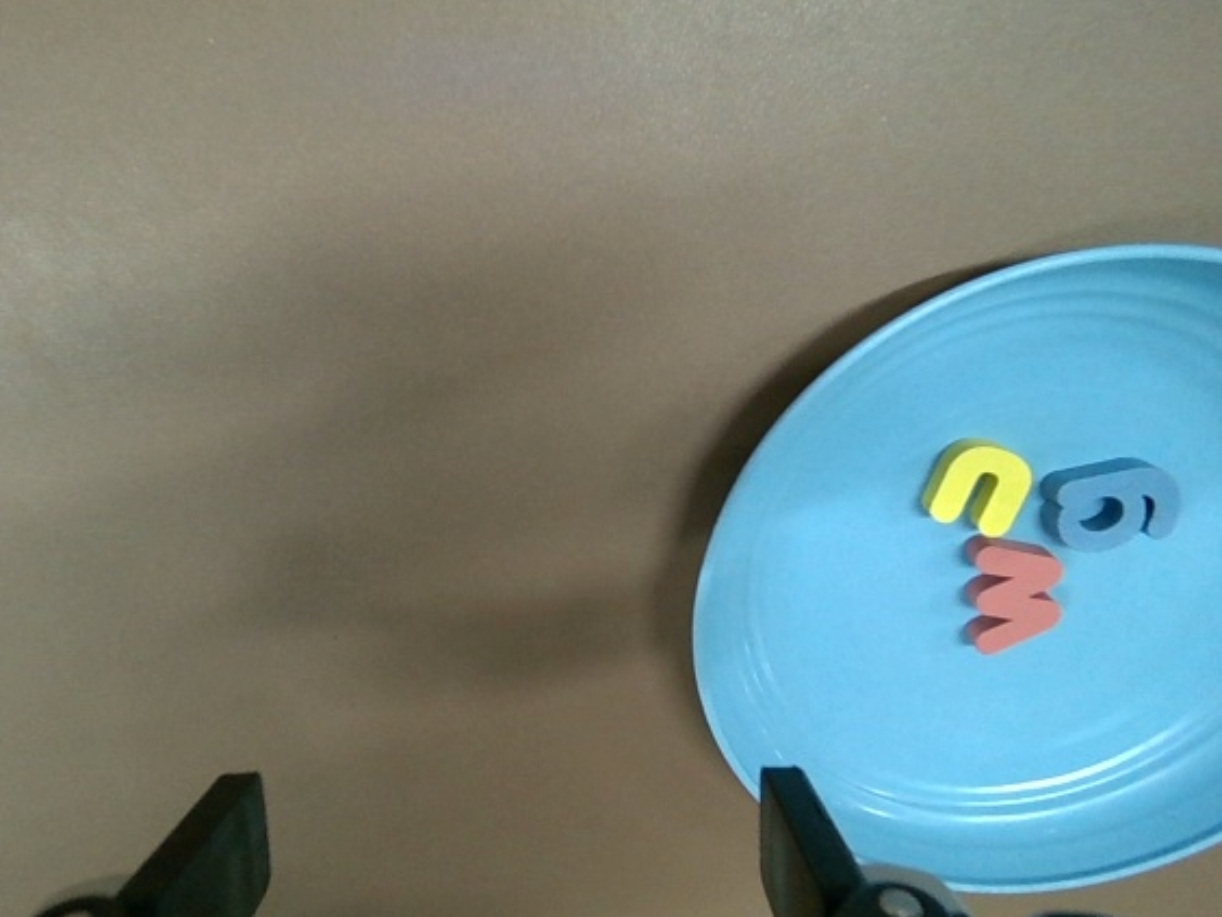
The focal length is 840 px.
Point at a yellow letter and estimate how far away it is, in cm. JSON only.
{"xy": [978, 480], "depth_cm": 23.1}
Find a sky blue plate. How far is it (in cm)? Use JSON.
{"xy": [848, 668], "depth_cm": 25.4}
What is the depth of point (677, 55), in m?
0.20
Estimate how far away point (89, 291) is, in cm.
22.5
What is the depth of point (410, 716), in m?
0.27
